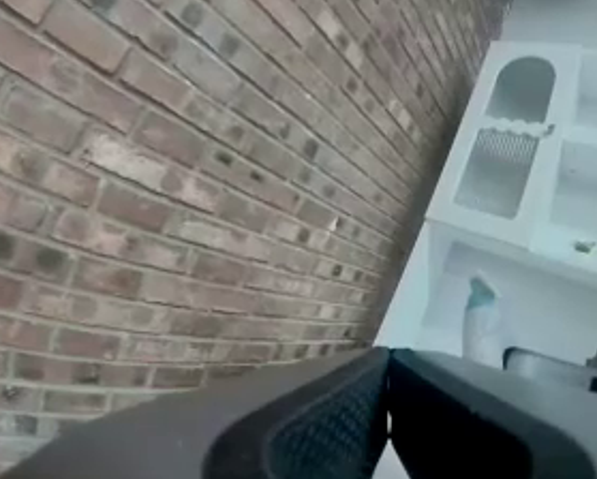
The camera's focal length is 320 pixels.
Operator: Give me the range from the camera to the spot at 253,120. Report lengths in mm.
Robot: Approx. 572 millimeters
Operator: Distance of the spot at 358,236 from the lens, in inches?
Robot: Approx. 35.2 inches
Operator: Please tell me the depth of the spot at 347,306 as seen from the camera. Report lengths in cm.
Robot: Approx. 97.5 centimeters
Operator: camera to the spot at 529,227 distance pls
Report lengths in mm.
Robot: Approx. 646 millimeters
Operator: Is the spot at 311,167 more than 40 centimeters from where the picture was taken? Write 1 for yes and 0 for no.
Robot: 1
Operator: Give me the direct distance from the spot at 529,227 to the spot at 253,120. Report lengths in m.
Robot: Approx. 0.666 meters
